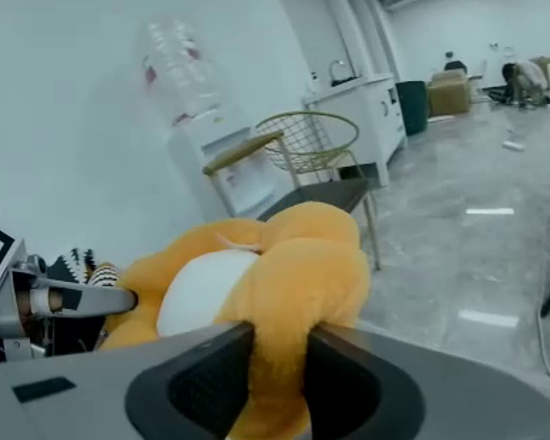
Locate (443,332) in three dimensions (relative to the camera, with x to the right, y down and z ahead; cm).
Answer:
(51.9, 35.5, 52.1)

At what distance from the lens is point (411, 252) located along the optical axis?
0.865m

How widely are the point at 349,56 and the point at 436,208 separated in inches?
107.84

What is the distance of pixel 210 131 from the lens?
75.7 cm

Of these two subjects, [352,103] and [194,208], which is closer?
[194,208]

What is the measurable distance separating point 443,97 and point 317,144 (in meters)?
2.747

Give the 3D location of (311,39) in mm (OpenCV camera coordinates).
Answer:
(390, -1987, 1911)

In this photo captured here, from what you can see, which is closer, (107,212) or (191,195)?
(107,212)

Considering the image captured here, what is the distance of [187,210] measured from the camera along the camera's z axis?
100.3 cm

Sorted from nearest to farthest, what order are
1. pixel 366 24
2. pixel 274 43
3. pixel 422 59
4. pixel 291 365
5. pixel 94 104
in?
pixel 291 365
pixel 94 104
pixel 274 43
pixel 366 24
pixel 422 59

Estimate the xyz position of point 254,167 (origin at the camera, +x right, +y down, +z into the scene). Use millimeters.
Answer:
(-91, -229, 916)

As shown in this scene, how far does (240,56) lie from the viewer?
1.129m

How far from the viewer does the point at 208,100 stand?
795 millimetres

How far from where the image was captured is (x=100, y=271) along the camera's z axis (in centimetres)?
62.3

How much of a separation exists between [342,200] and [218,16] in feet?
4.463

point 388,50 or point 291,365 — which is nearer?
point 291,365

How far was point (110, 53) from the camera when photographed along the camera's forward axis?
26.60 inches

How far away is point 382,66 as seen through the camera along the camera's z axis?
3045 millimetres

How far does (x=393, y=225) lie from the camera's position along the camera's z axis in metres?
1.077

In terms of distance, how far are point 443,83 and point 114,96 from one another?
4087 mm

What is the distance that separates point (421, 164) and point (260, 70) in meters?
1.484

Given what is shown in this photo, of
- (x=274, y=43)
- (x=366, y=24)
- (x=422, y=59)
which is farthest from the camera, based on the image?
(x=422, y=59)

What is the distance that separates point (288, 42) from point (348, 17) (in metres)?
1.858
